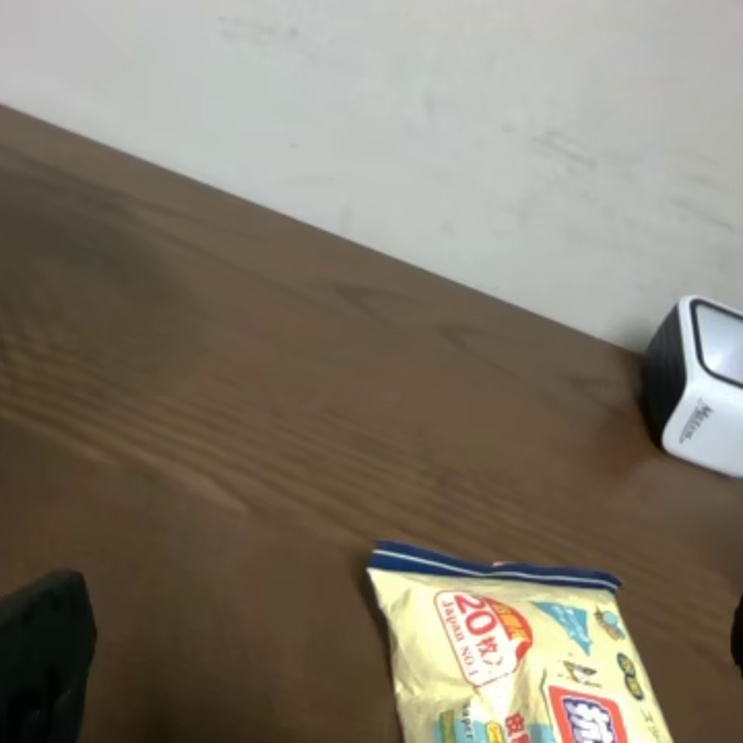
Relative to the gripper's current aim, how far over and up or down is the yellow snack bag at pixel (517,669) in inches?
right 1.7, down 5.5
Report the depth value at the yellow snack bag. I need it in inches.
9.9
